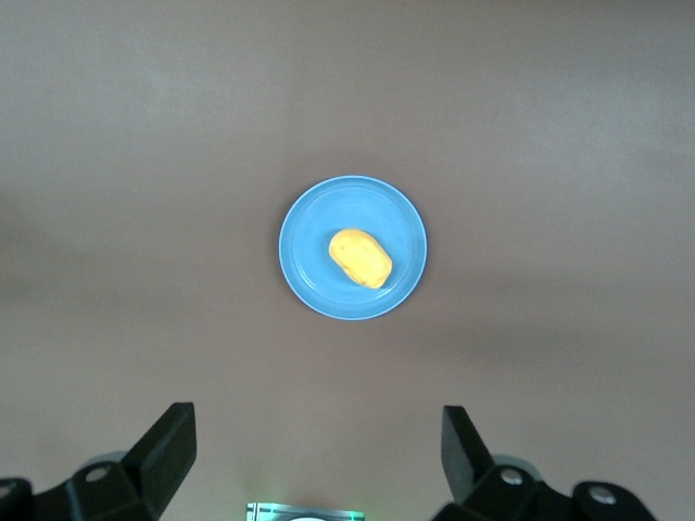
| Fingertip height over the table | 16.9 inches |
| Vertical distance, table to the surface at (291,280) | 0.7 inches |
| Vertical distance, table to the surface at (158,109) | 0.0 inches |
